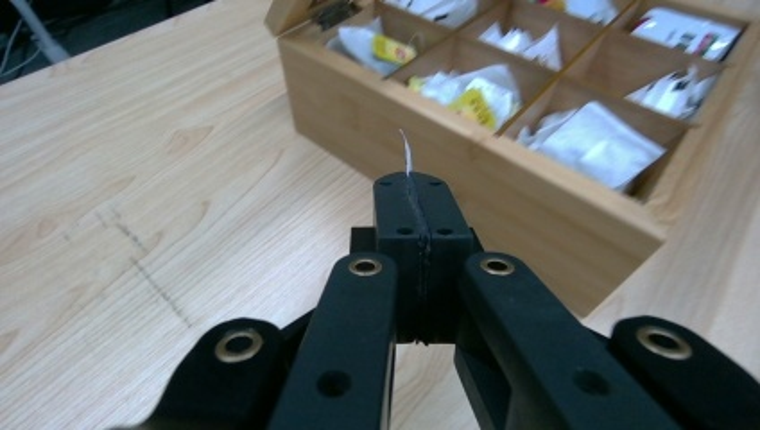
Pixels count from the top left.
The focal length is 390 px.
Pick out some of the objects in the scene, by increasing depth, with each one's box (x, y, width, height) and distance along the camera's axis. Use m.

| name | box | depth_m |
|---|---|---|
| wooden compartment box | [267, 0, 491, 315] | 0.173 |
| white tea packet | [529, 102, 136, 88] | 0.186 |
| white tea packet | [626, 66, 89, 54] | 0.214 |
| white tea packet | [326, 18, 90, 57] | 0.242 |
| white tea packet | [479, 23, 84, 47] | 0.256 |
| white tea packet | [631, 7, 109, 54] | 0.266 |

